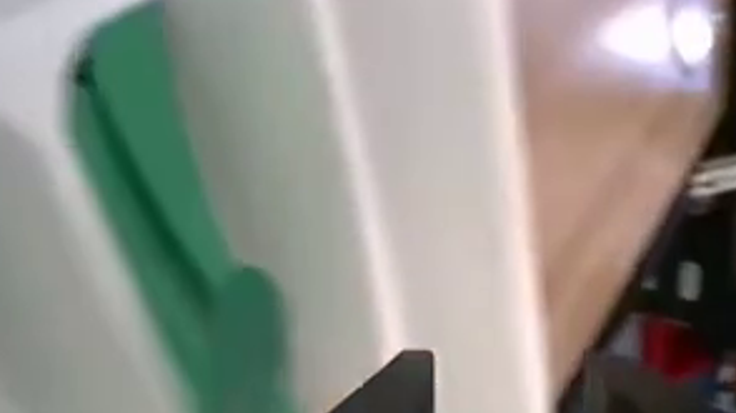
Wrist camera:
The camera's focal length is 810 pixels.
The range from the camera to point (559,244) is 40 centimeters.
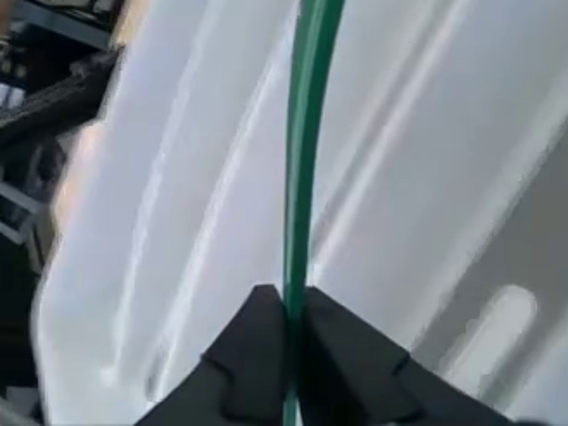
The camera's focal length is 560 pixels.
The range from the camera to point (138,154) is 27 centimeters.
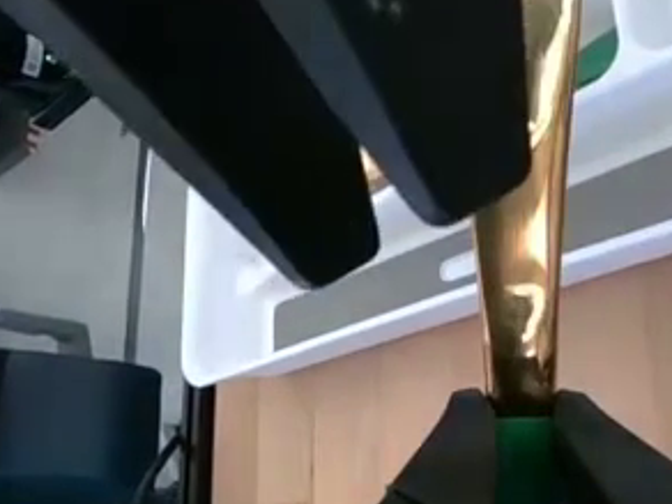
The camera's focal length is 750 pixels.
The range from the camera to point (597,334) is 27 centimeters.
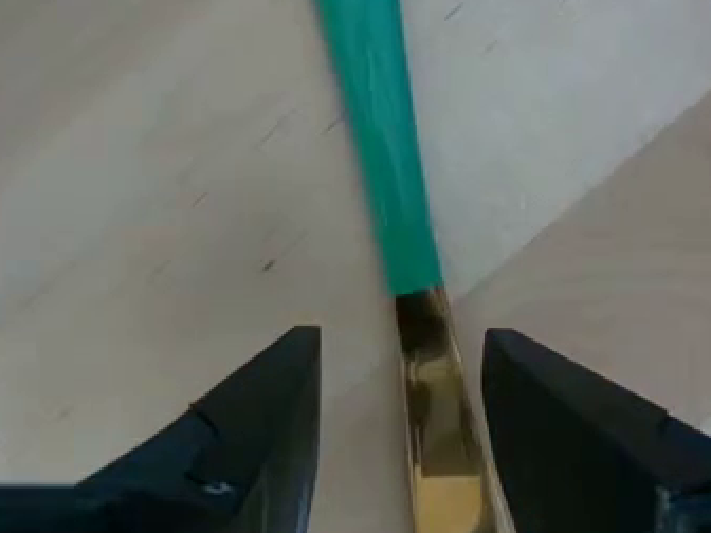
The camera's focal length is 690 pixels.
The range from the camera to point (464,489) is 12 centimeters.
